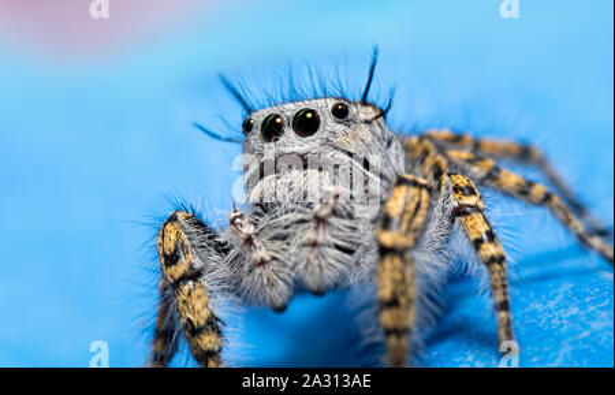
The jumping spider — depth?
approximately 2.2 cm

